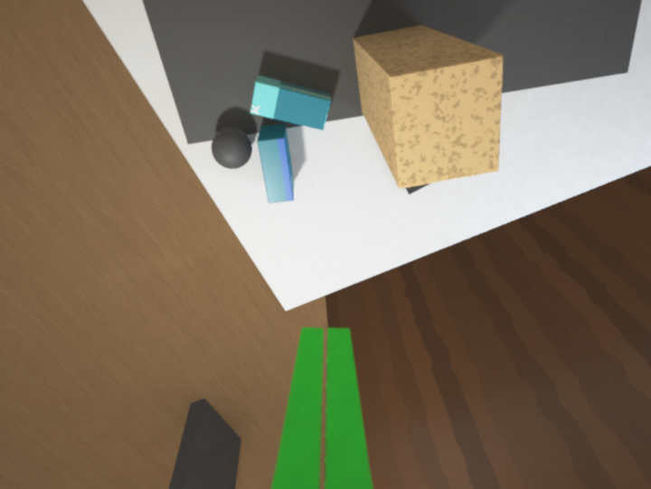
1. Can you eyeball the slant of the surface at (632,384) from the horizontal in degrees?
90°
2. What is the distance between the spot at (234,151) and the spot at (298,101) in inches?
3 inches
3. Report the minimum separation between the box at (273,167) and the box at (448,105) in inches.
3 inches
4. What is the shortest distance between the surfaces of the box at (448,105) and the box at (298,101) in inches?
1 inch
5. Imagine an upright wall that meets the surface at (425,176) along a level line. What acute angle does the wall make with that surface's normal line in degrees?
0°
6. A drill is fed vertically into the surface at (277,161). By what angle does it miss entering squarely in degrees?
0°
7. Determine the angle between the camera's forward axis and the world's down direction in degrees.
31°
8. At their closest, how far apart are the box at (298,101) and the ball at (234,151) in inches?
1 inch
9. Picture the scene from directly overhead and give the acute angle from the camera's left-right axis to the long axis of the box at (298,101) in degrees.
14°
